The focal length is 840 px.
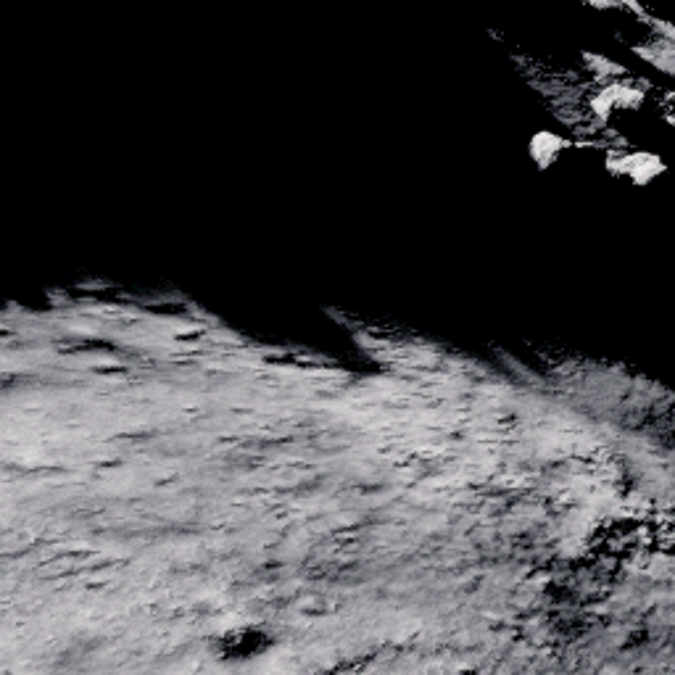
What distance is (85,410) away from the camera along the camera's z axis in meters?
14.5

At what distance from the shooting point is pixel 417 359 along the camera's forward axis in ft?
68.3

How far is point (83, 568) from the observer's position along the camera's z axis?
11810mm

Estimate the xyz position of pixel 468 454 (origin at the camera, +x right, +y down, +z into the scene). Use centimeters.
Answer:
(284, 239, 1788)

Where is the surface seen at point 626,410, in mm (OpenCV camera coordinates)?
(8472, 2072, 24003)

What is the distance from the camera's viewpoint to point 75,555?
11949mm

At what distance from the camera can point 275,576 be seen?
1290 centimetres

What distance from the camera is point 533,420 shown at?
68.2 feet

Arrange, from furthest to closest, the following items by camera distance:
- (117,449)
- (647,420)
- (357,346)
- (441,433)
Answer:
(647,420) > (357,346) > (441,433) > (117,449)

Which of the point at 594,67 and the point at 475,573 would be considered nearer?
the point at 475,573

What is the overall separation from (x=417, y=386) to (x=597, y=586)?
595 cm

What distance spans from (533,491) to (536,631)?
4154mm

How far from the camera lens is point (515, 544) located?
15821 millimetres

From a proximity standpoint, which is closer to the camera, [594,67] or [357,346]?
[357,346]

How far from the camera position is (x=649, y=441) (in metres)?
23.1

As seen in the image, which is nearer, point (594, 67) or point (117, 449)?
point (117, 449)

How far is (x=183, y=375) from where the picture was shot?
640 inches

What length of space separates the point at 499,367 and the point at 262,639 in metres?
12.3

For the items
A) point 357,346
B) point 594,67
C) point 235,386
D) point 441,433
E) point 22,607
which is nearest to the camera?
point 22,607

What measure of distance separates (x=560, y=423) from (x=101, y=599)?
13.1 m

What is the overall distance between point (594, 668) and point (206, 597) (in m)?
6.33

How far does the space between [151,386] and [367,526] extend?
4.49 metres

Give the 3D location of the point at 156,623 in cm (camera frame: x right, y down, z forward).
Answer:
(-212, 346, 1149)
